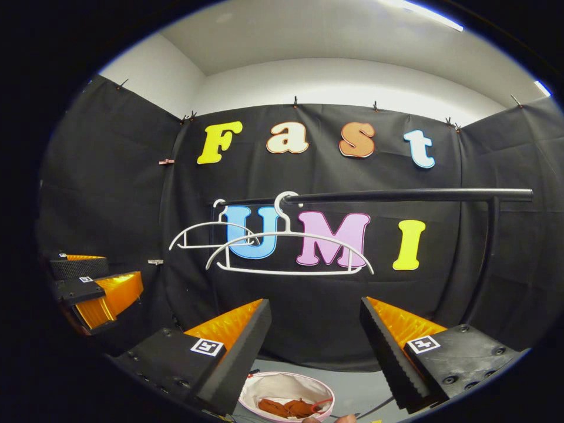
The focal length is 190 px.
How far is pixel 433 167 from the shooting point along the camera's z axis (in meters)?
0.882

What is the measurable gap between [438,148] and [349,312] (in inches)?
53.06

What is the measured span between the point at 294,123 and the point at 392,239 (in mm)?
969

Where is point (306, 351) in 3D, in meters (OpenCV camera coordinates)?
(0.113, 1.044, 0.913)

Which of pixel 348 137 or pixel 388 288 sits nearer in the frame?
pixel 388 288

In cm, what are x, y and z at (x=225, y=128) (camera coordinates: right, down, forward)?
(-39.0, -61.4, 109.7)

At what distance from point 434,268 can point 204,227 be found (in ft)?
4.551

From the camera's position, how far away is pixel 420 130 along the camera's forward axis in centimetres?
93.2

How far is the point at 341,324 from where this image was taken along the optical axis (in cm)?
88.1

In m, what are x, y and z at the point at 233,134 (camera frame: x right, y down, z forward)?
(-0.326, -0.553, 1.087)

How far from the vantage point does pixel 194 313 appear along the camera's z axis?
99.9 centimetres

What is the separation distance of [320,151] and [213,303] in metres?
1.222

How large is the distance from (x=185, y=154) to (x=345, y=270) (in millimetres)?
1270

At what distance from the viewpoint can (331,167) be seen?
3.234ft

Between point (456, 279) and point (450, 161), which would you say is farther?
point (450, 161)

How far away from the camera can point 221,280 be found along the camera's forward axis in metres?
1.018

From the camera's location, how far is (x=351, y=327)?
0.869 metres

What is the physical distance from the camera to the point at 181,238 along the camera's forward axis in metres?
1.019

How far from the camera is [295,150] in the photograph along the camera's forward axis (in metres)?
1.030

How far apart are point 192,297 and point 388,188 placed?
4.647 feet
